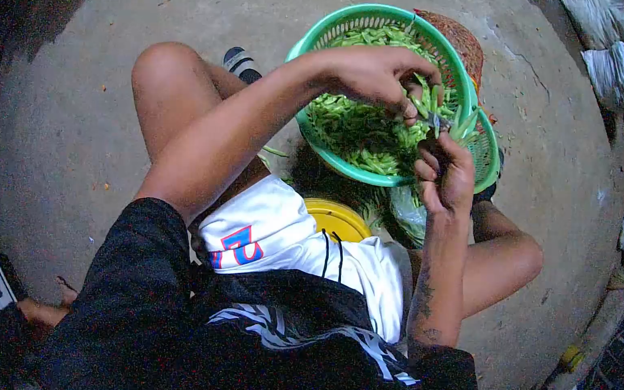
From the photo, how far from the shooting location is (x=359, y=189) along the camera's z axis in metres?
0.81

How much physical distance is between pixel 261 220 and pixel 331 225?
0.869 ft

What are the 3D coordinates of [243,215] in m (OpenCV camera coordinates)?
(-0.100, 0.030, 0.354)

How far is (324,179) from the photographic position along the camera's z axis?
2.658 feet

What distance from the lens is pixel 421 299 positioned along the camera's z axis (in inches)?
12.90

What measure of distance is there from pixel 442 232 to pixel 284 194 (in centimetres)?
26.5

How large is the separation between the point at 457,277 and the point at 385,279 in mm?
143

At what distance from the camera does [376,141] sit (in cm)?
36.9

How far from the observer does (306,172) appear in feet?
2.65

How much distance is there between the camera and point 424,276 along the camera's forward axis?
1.076 feet

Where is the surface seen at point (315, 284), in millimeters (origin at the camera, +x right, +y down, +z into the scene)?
(7, 140, 374)

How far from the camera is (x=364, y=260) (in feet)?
1.47

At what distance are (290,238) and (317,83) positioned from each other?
25.1cm

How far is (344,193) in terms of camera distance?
813mm

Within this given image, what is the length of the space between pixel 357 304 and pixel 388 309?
6.3 cm

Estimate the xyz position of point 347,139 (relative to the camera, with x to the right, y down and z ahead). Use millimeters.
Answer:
(59, -90, 399)

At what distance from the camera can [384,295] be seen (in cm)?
40.1
